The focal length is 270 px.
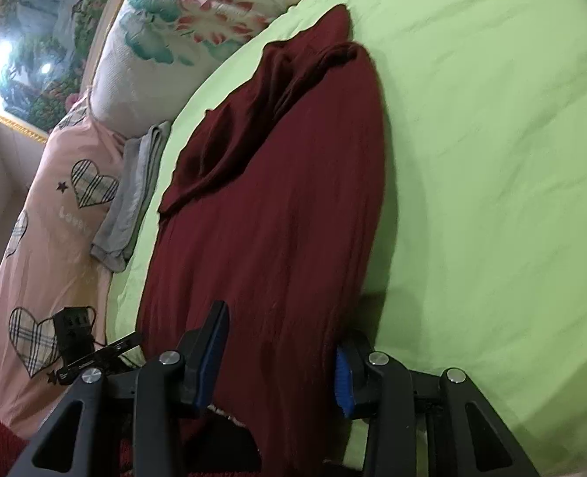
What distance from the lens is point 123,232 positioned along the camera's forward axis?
2.189 feet

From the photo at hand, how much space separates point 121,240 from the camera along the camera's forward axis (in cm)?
65.3

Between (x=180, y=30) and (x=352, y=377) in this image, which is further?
(x=180, y=30)

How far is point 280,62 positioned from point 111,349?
0.43m

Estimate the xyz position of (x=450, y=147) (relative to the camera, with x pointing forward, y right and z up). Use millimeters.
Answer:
(107, 75, 42)

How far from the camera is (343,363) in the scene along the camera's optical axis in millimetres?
80

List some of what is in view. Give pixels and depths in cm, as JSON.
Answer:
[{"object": "floral pillow", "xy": [197, 16], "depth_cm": 45.6}, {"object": "folded grey cloth", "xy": [131, 204], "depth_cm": 70.5}, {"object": "pink heart-print pillow", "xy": [53, 222], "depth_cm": 60.0}]

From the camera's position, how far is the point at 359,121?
0.480ft

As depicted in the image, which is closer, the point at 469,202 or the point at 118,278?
the point at 469,202

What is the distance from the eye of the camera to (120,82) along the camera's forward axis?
61.9cm

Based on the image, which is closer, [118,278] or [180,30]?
[180,30]

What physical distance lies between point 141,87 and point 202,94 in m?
0.24

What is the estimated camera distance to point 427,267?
0.10m

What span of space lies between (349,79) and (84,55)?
4.058ft

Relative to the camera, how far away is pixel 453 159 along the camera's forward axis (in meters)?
0.10

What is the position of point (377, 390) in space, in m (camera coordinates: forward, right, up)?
(0.067, 0.025, -0.044)

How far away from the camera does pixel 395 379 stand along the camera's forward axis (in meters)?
0.07

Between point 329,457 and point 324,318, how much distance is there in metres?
0.07
